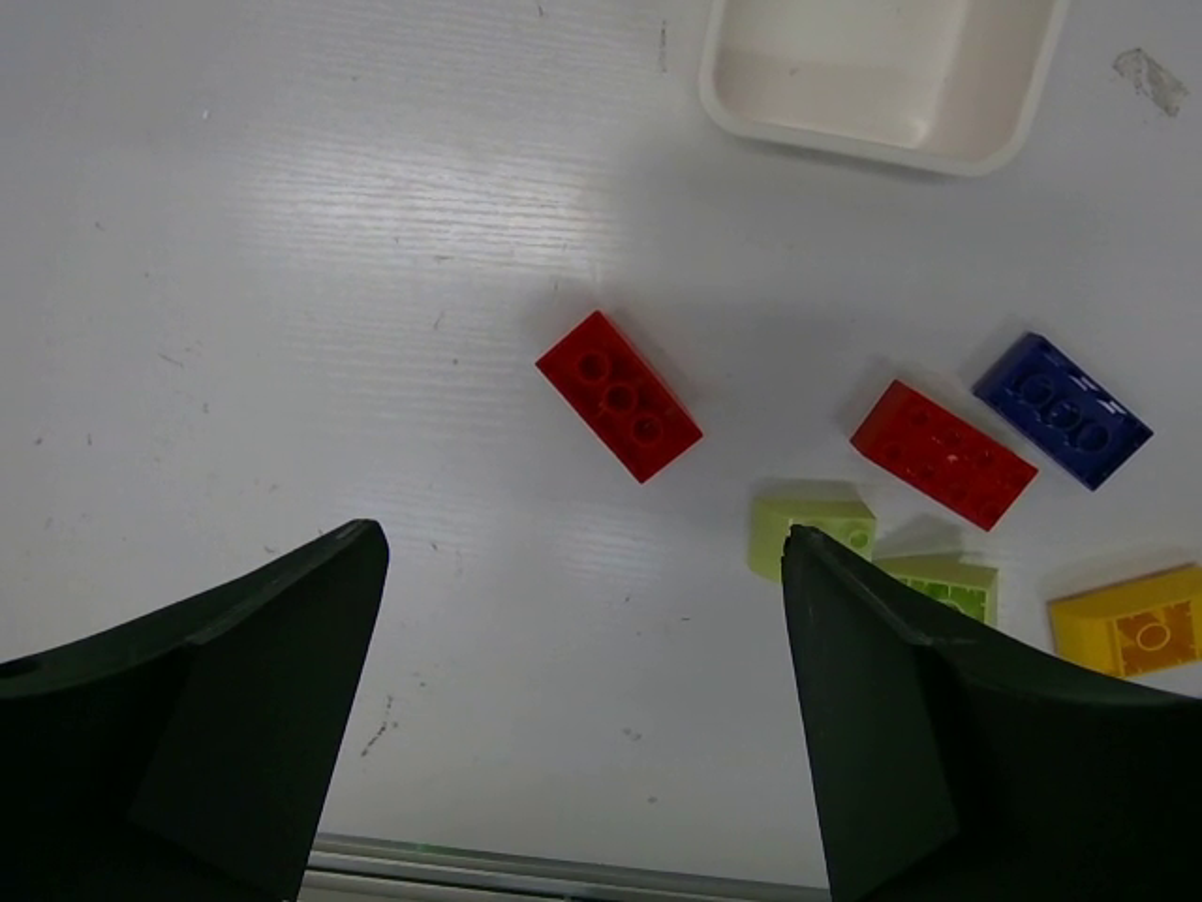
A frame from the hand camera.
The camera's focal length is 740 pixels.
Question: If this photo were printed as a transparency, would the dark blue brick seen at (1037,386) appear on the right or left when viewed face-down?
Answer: Left

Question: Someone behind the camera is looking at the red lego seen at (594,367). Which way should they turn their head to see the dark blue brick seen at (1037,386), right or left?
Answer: Right

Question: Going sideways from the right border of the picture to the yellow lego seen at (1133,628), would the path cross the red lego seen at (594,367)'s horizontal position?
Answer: No

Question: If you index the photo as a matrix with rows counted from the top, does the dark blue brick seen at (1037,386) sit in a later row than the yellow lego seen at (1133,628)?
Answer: No

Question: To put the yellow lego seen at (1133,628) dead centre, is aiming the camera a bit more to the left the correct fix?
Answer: No

